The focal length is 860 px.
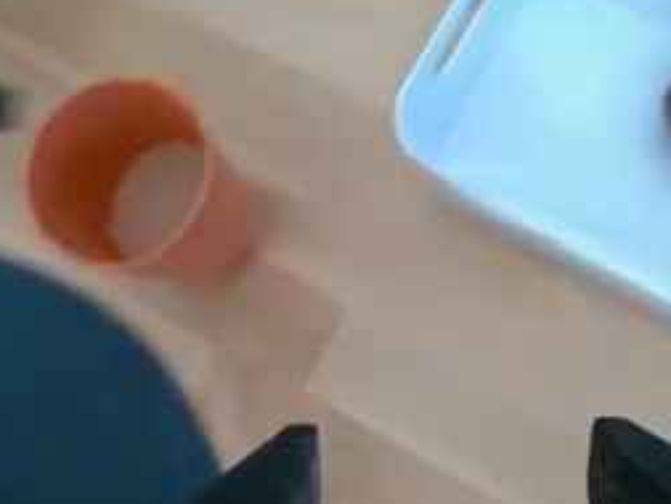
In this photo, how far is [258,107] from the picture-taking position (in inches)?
17.90

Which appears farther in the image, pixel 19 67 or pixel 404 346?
pixel 19 67

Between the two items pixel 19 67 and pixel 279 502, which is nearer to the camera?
pixel 279 502

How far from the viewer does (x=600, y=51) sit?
420 mm

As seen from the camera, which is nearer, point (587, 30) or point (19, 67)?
point (587, 30)

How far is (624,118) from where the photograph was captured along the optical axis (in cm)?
41.1

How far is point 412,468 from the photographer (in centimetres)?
40.2

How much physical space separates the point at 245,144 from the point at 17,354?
161 millimetres

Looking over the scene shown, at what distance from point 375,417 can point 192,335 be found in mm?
102

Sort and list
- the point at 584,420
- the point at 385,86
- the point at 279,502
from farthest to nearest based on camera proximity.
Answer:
the point at 385,86
the point at 584,420
the point at 279,502

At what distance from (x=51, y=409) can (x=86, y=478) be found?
0.132 ft

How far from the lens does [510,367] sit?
402 mm

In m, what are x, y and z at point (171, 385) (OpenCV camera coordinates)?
(-0.082, 0.067, 0.431)

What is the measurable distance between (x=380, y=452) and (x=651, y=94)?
214 mm

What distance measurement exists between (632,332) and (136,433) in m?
0.246

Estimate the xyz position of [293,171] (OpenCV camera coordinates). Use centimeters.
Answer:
(-2.1, -4.0, 44.4)

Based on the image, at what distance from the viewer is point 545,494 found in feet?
1.271

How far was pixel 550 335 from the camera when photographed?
0.402 metres

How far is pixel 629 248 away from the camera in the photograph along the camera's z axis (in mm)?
399

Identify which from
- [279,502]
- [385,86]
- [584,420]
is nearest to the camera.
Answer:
[279,502]

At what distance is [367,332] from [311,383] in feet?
0.121

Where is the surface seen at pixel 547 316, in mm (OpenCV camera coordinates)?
(101, 31, 404)

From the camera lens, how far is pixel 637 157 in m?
0.405
